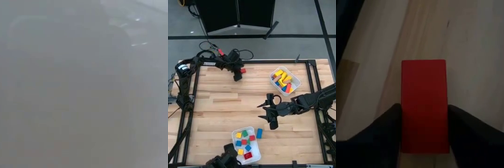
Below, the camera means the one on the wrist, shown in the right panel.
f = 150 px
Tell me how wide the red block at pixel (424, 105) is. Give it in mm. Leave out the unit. 28
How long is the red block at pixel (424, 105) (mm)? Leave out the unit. 57
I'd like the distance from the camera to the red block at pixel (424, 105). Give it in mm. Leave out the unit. 93
